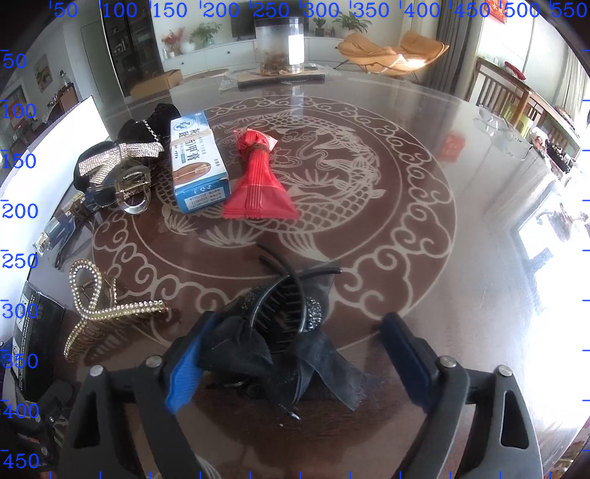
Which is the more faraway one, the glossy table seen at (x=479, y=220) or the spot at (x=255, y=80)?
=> the spot at (x=255, y=80)
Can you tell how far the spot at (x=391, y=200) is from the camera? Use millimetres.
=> 168 mm
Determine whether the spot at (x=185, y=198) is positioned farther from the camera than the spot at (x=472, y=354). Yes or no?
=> yes
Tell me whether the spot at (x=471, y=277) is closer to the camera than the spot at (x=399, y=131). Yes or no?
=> yes
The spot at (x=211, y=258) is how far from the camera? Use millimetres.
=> 142 mm
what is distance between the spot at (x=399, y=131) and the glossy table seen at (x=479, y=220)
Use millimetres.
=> 145 mm
